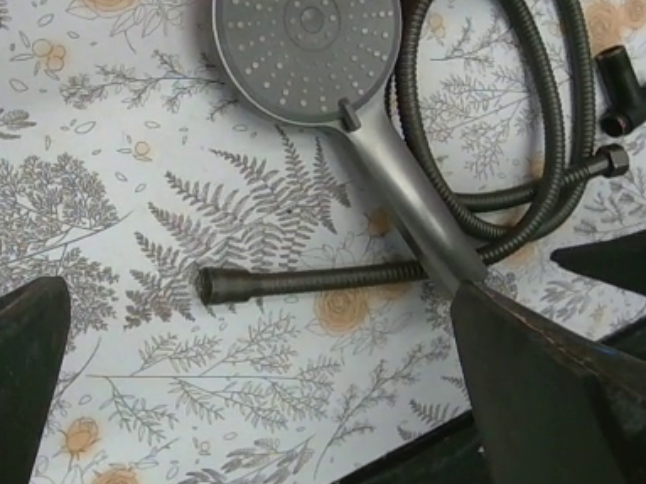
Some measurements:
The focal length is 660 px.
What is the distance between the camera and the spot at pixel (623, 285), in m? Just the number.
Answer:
0.379
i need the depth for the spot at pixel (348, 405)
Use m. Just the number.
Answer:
0.438
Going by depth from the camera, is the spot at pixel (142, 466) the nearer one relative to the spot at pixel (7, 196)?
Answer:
No
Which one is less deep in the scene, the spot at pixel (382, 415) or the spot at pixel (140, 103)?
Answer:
spot at pixel (140, 103)
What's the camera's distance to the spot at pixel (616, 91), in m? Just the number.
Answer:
0.506
